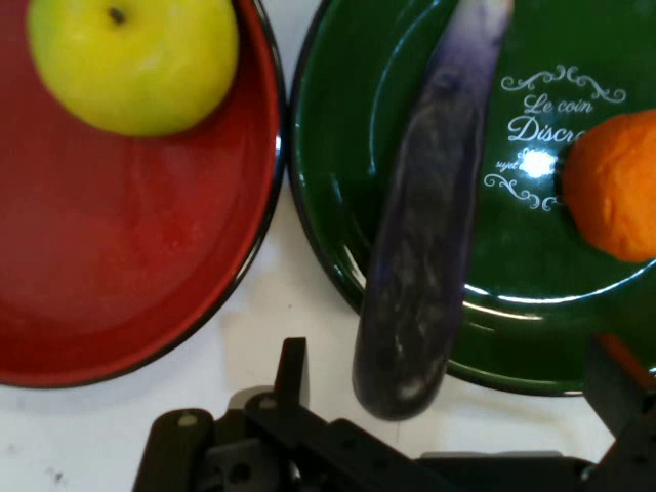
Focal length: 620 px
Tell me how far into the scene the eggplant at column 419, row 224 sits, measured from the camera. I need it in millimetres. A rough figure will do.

243

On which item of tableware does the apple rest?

The apple rests on the red plate.

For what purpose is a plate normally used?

Holding or serving food.

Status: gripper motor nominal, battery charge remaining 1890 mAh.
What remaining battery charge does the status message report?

The status message reports a remaining battery charge of 1890 mAh.

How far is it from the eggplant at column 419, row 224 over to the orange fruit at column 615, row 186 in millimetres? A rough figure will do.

76

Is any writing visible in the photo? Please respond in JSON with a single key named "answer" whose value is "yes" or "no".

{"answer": "yes"}

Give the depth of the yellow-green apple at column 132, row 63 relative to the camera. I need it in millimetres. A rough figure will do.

245

